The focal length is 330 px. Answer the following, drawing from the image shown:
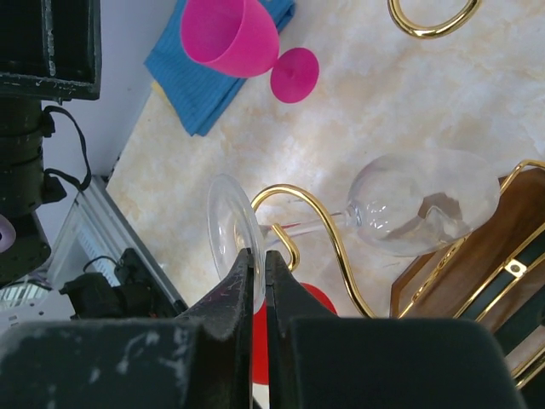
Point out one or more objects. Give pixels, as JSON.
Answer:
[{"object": "clear wine glass", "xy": [424, 204]}]

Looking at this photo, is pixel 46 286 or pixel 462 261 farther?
pixel 46 286

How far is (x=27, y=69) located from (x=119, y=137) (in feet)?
1.873

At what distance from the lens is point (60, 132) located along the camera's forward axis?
61.9 cm

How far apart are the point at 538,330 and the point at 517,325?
0.017 m

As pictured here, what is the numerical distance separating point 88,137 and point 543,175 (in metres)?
0.721

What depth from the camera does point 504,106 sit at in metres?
0.328

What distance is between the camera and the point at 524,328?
0.296 m

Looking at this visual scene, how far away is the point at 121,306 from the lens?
1.726 ft

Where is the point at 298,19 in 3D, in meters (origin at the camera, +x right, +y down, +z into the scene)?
(0.036, -0.256, 0.451)

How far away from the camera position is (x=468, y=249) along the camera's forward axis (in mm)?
331

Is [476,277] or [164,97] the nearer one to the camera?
[476,277]

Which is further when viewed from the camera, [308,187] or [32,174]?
[308,187]

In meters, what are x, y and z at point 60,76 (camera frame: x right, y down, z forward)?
(-0.116, -0.072, 0.180)

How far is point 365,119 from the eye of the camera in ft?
1.315

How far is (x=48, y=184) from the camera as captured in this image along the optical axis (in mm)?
273

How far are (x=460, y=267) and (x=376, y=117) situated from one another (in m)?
0.189

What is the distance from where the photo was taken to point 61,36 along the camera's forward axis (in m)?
0.176
